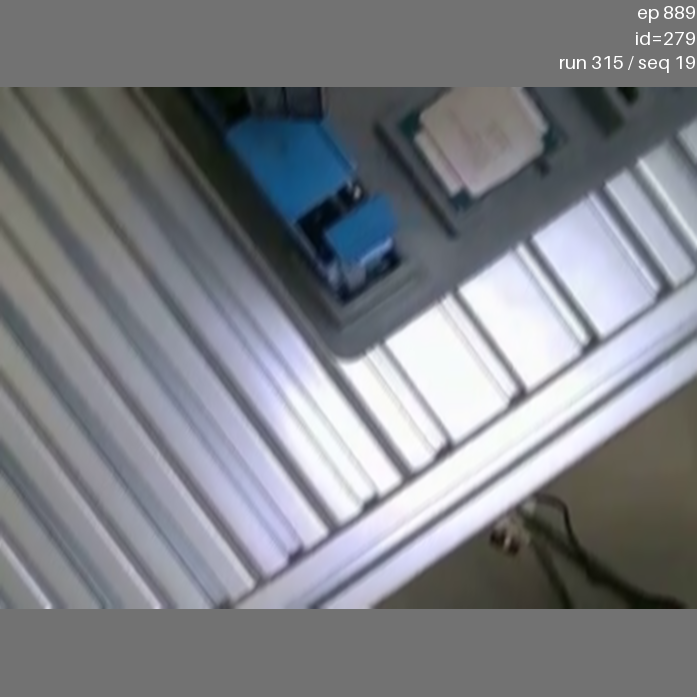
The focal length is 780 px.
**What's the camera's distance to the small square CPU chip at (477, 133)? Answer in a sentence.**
From where the picture was taken, the small square CPU chip at (477, 133) is about 313 millimeters away.

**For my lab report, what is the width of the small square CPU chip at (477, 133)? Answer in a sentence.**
A gripper closing on the small square CPU chip at (477, 133) needs an opening of about 48 millimeters.

